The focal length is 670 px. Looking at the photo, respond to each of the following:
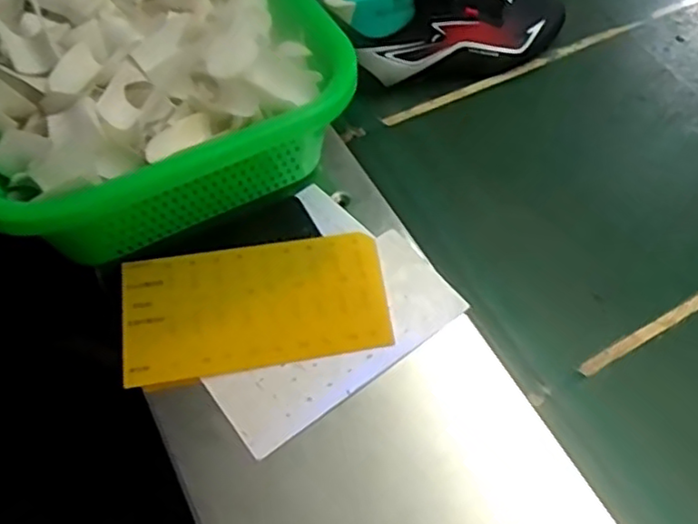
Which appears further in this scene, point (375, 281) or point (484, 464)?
point (375, 281)

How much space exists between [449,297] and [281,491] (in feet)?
0.62

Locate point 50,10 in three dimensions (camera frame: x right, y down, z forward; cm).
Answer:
(-23.8, -20.2, 56.6)

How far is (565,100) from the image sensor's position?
68.5 cm

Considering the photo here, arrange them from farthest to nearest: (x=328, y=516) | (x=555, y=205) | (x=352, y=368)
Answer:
(x=555, y=205) > (x=352, y=368) > (x=328, y=516)

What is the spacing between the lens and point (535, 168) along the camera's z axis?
648 mm

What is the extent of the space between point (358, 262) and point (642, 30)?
47.1cm

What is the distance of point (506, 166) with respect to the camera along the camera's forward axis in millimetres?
654

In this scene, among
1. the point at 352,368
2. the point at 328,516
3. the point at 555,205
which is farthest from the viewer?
the point at 555,205

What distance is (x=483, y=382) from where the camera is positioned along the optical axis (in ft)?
1.64

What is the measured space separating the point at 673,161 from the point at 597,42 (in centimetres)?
18.6

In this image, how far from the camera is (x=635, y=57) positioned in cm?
71.6

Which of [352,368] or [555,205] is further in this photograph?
[555,205]

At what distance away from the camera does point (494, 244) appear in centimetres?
61.6

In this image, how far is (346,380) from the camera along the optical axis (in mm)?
490

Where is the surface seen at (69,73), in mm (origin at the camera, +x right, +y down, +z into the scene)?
(-198, -135, 504)

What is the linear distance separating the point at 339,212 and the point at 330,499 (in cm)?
24.1

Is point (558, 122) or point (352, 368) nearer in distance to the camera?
point (352, 368)

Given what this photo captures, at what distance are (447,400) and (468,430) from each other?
0.03 m

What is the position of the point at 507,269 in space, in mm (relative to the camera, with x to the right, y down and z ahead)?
(145, 7, 600)

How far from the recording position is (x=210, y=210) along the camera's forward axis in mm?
554

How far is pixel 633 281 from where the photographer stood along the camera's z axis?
0.57 meters

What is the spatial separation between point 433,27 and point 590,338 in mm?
343
